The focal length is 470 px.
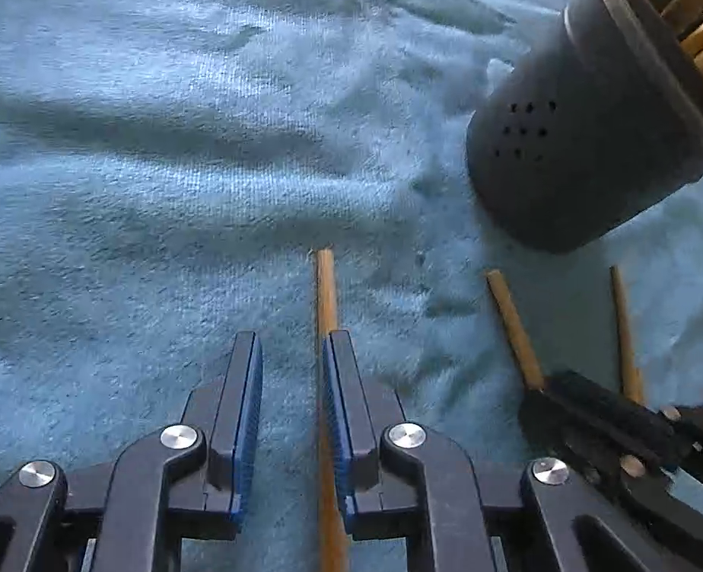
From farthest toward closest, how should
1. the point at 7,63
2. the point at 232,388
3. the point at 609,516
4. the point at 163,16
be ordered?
1. the point at 163,16
2. the point at 7,63
3. the point at 232,388
4. the point at 609,516

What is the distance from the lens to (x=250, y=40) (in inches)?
6.46

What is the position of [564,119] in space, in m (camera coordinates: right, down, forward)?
(0.070, -0.050, 0.132)

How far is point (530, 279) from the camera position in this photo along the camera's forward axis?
176 millimetres

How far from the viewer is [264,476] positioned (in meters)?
0.123

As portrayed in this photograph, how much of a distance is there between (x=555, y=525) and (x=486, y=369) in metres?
0.095

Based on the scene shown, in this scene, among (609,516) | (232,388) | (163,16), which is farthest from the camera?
(163,16)

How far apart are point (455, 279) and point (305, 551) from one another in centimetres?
10.2

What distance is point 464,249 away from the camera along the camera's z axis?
0.553 feet

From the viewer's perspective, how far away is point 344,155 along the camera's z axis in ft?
0.531

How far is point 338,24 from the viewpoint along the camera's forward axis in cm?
18.3

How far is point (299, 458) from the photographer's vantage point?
5.04 inches

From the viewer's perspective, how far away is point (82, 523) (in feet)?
0.210

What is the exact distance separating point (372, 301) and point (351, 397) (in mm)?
55

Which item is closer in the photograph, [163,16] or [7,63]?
[7,63]

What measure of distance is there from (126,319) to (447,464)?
93 millimetres

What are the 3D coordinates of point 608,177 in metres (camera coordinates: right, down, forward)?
(0.086, -0.033, 0.135)

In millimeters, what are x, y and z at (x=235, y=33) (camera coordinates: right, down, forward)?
(-45, -100, 163)

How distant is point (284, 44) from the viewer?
0.555ft

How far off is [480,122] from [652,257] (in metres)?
0.128

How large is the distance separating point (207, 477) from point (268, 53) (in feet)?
0.504

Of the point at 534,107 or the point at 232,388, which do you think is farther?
the point at 534,107

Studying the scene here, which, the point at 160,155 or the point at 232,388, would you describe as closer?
the point at 232,388
